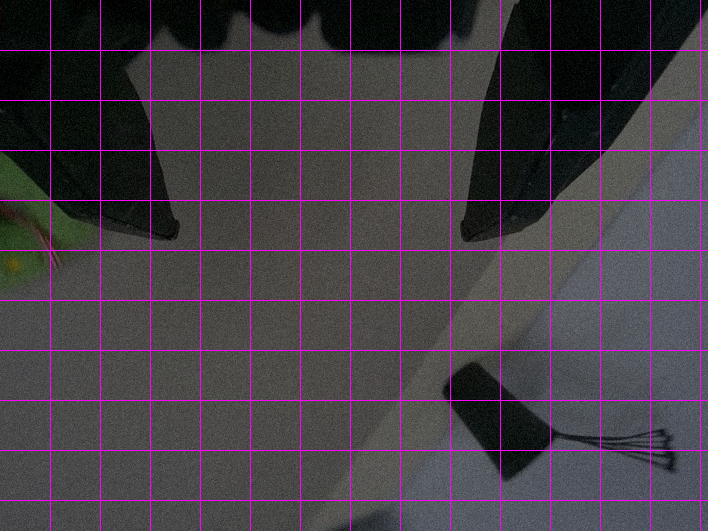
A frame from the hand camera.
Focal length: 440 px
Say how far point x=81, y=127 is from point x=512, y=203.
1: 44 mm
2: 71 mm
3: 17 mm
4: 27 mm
2: 71 mm

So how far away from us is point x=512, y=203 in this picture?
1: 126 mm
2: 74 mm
2: 74 mm

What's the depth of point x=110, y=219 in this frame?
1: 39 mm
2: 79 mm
2: 79 mm

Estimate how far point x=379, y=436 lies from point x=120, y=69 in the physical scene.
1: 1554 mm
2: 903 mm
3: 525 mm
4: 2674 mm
3: 525 mm

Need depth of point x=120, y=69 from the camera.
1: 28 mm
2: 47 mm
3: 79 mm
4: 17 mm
3: 79 mm

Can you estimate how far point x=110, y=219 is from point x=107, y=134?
15 mm.

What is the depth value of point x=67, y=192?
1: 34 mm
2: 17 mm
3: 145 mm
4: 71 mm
4: 71 mm

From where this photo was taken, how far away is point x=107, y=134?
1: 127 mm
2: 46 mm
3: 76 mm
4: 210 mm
3: 76 mm

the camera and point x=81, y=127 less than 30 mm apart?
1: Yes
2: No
2: No

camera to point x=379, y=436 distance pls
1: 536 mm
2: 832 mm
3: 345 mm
1: 536 mm

